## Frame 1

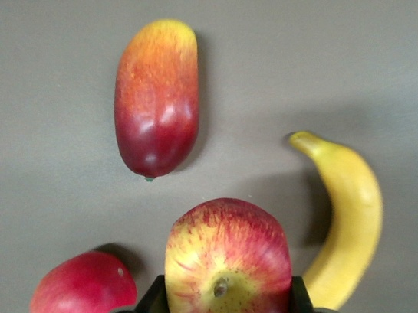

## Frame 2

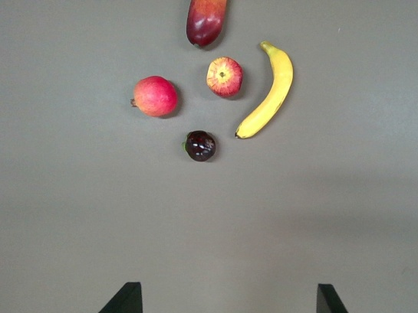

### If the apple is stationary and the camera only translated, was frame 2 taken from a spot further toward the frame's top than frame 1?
No

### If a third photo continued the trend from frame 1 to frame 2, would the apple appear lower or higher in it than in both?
Higher

